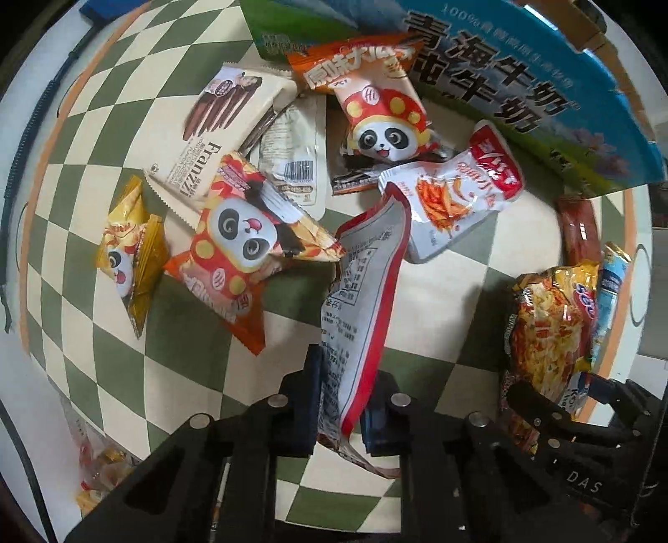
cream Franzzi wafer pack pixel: column 221, row 125
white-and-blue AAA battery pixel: No white-and-blue AAA battery in view
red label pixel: column 455, row 196
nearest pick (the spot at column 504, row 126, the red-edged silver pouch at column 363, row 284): The red-edged silver pouch at column 363, row 284
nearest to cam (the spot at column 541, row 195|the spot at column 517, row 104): The spot at column 517, row 104
